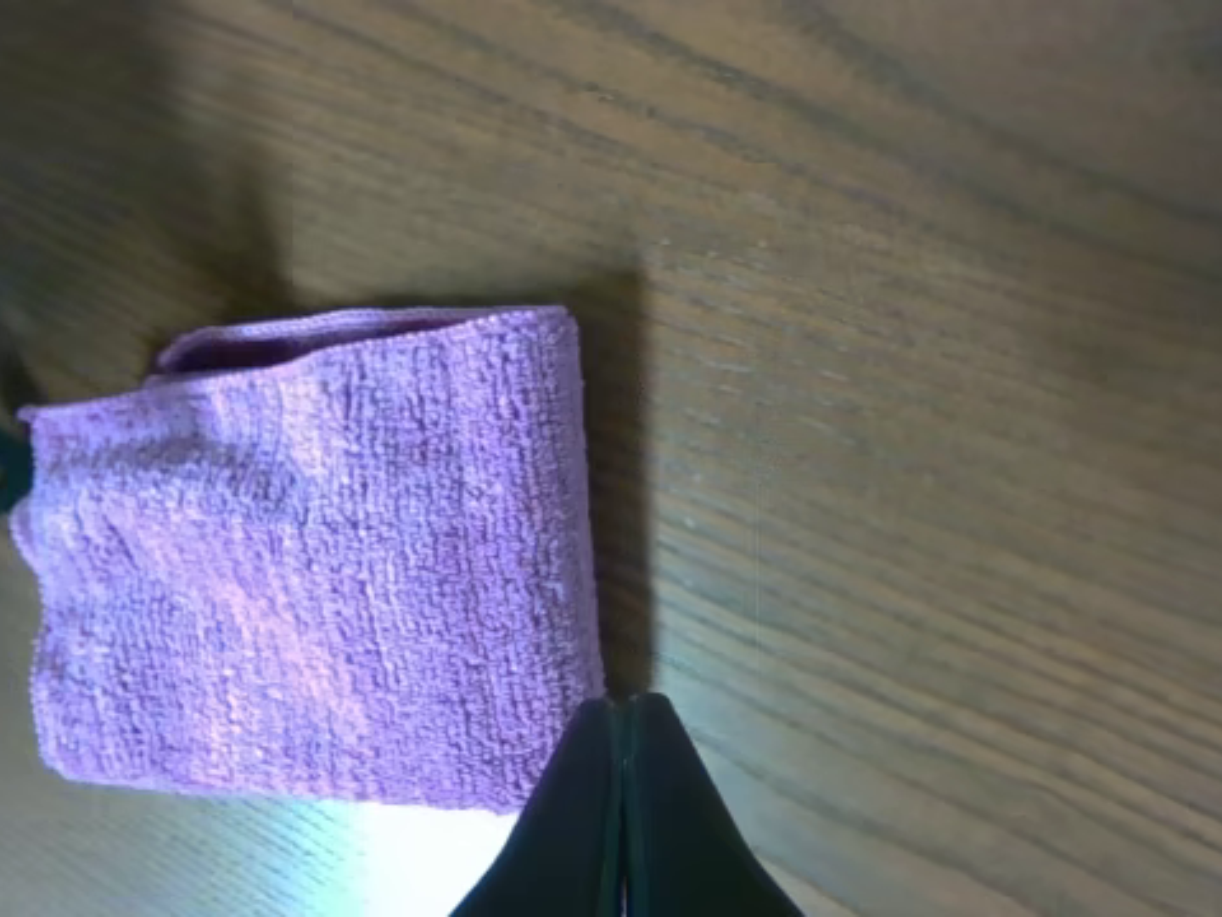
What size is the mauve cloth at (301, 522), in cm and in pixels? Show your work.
Real size ≈ 12.5 cm
Edge pixels: (288, 323), (321, 796)
Size in the image = sqrt((321 - 288)^2 + (796 - 323)^2) = 474 px
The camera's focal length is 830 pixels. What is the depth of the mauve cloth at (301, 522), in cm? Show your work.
Distance = focal length * real size / size in the image = 830 * 12.5 / 474 = 21.9 cm
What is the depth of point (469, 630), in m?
0.194
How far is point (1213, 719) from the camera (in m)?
0.180
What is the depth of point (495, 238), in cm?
22.0
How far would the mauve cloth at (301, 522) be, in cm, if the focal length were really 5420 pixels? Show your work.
Distance = focal length * real size / size in the image = 5420 * 12.5 / 474 = 142.9 cm
